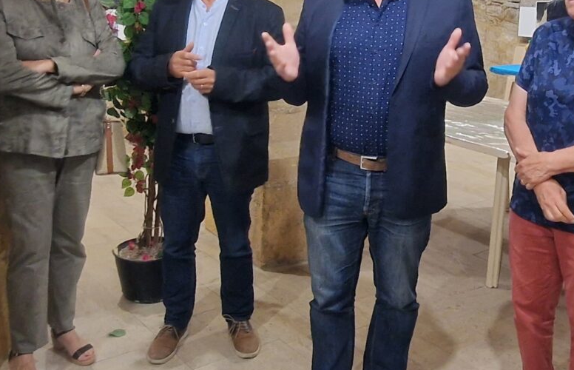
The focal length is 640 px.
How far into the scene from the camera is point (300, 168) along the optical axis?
2.10m

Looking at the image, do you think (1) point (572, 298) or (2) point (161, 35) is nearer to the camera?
(1) point (572, 298)

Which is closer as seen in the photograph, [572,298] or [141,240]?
[572,298]

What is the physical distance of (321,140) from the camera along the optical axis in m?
2.00

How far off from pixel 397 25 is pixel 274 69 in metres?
0.44

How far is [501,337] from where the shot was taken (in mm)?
2960

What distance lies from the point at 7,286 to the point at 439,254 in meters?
2.36

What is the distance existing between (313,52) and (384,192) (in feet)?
1.62

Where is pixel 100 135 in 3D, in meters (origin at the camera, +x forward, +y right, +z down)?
(2.49, -0.71, -0.20)

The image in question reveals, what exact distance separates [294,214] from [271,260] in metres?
0.29

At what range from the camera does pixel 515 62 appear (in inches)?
357

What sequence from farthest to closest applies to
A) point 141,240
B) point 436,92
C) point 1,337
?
point 141,240, point 1,337, point 436,92

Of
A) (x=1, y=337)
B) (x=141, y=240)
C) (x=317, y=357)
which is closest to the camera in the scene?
(x=317, y=357)

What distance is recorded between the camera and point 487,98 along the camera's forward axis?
8.40m

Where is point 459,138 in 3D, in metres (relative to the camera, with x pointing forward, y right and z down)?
(3.53, 0.98, -0.27)

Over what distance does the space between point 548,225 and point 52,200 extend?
1.74 meters

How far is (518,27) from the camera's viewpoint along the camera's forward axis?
29.3 feet

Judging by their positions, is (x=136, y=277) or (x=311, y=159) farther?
(x=136, y=277)

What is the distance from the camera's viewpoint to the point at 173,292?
2748 mm

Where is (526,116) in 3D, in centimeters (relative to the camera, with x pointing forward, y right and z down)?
(203, 78, -23)

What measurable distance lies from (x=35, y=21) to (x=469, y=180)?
404 centimetres

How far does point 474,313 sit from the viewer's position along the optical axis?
3181 mm

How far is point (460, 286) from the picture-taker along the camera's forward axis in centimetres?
347
